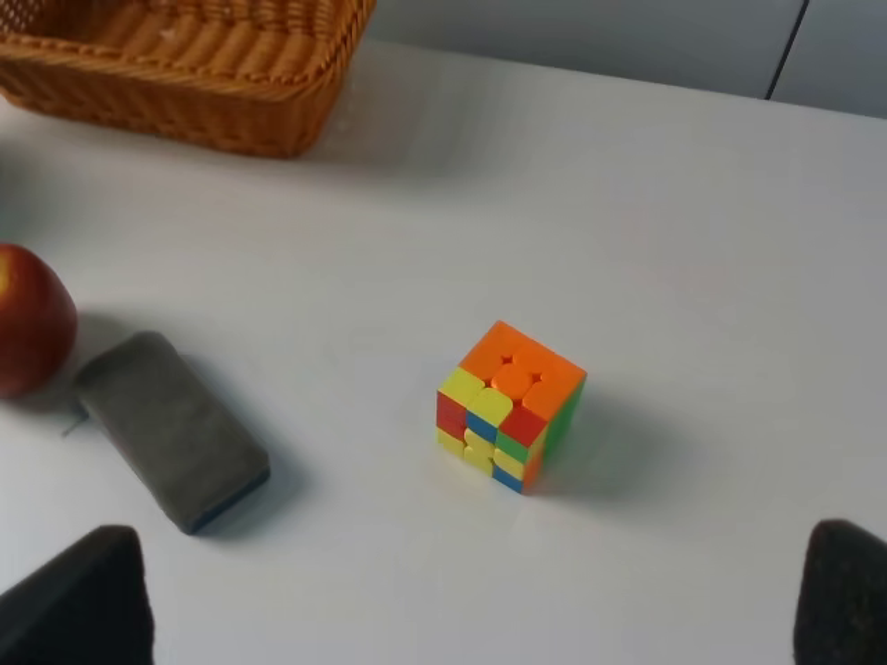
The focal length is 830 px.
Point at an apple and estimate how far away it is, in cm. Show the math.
Location: (31, 322)
Edge pixels: (38, 258), (38, 388)
Apparent size = 388 - 258 = 130 px
Physical size ≈ 6.9 cm
Distance = focal length * physical size / apparent size = 830 * 6.9 / 130 = 44.1 cm
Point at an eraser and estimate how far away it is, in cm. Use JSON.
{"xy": [173, 431], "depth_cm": 42.5}
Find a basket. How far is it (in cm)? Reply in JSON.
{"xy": [187, 69], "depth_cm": 50.5}
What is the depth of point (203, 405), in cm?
43.5
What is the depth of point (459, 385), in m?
0.410
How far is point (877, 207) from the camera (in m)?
0.563
